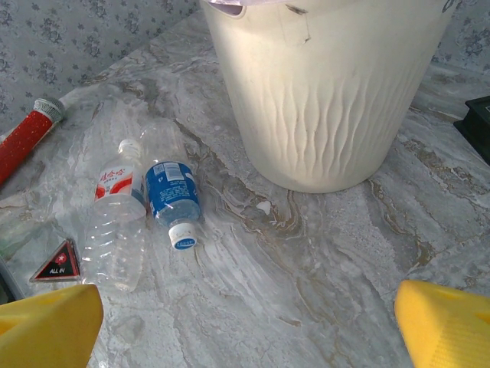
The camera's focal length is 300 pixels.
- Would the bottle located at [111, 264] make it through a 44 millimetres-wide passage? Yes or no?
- No.
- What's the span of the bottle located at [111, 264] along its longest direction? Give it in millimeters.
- Physically, the bottle located at [111, 264] is about 217 millimetres in length.
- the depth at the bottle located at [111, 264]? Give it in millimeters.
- The depth at the bottle located at [111, 264] is 388 millimetres.
